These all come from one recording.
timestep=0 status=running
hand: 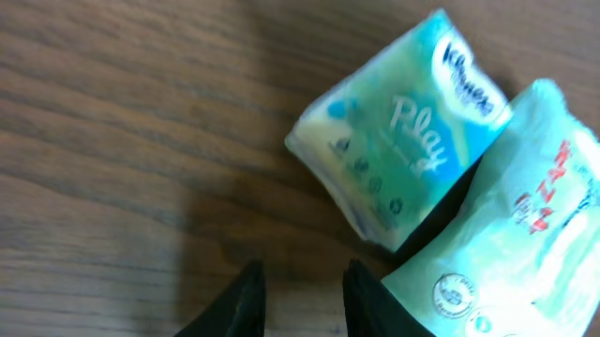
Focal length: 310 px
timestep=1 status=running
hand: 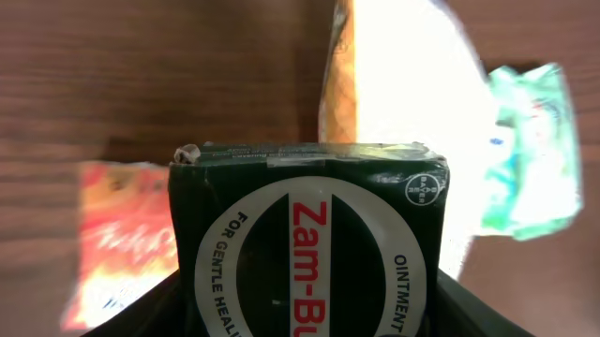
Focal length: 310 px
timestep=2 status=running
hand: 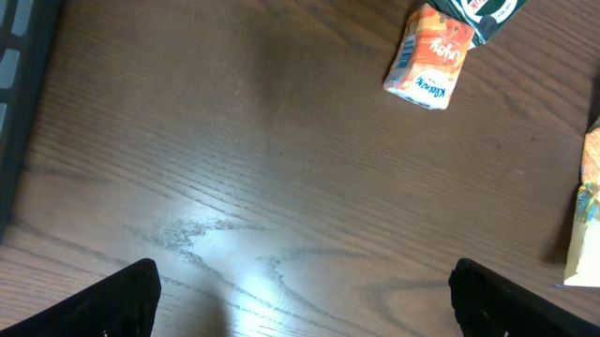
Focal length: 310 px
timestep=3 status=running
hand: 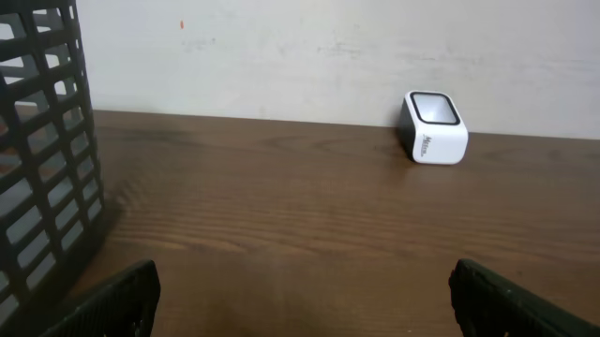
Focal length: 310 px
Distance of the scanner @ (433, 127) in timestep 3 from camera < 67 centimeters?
Yes
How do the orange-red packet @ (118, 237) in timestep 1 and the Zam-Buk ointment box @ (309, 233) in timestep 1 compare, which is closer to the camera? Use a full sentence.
Of the orange-red packet @ (118, 237) in timestep 1 and the Zam-Buk ointment box @ (309, 233) in timestep 1, the camera is closer to the Zam-Buk ointment box.
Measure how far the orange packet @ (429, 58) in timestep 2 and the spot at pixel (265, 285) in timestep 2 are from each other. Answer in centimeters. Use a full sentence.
distance from the orange packet @ (429, 58) in timestep 2 to the spot at pixel (265, 285) in timestep 2 is roughly 24.9 centimeters
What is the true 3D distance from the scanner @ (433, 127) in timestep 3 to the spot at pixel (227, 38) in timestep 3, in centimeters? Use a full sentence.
Between the scanner @ (433, 127) in timestep 3 and the spot at pixel (227, 38) in timestep 3, the distance is 37.4 centimeters.
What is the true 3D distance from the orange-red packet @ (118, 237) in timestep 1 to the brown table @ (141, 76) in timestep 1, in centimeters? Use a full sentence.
Measured point to point, the orange-red packet @ (118, 237) in timestep 1 and the brown table @ (141, 76) in timestep 1 are 8.8 centimeters apart.
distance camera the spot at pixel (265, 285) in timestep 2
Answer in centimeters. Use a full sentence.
The spot at pixel (265, 285) in timestep 2 has a depth from the camera of 29.0 centimeters.
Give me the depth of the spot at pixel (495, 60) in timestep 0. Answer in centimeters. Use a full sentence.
Measured from the camera, the spot at pixel (495, 60) in timestep 0 is 14.6 centimeters away.
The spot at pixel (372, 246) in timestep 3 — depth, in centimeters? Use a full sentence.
The distance from the camera to the spot at pixel (372, 246) in timestep 3 is 33.7 centimeters.
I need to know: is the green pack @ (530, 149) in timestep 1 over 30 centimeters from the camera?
No
